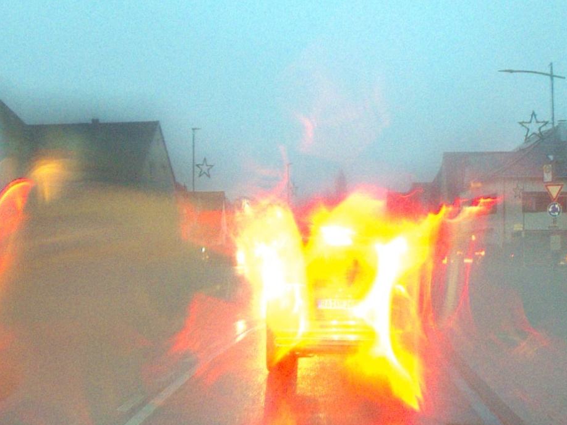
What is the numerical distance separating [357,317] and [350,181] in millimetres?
1482

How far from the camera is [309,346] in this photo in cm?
1121

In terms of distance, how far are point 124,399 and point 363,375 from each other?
284cm

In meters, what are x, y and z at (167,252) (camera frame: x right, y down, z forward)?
(-3.71, 1.23, 31.94)

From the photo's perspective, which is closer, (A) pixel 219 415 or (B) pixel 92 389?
(A) pixel 219 415

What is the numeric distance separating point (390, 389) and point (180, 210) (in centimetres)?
4909

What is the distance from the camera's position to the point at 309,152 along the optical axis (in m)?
11.4

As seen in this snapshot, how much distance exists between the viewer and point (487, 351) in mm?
14458

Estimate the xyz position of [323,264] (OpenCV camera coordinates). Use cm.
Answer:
(45, 57, 1135)

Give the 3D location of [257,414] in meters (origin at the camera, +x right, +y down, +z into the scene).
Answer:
(-0.24, 1.74, 8.99)

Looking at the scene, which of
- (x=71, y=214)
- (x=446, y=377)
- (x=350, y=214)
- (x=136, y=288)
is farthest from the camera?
(x=71, y=214)

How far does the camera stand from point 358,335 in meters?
11.1

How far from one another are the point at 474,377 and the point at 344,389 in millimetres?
1641

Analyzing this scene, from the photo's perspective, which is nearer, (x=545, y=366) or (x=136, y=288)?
(x=545, y=366)

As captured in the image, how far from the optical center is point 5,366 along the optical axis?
6.65 metres

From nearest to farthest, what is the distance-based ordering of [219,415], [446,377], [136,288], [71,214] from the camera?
[219,415], [446,377], [136,288], [71,214]

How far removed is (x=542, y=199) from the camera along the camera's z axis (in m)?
42.0

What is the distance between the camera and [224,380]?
36.4ft

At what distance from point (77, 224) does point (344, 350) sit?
39.9 metres

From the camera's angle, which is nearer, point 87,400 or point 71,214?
point 87,400

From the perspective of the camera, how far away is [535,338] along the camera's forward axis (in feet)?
51.2

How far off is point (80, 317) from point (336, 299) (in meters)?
8.79

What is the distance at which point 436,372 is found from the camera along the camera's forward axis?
38.5 feet
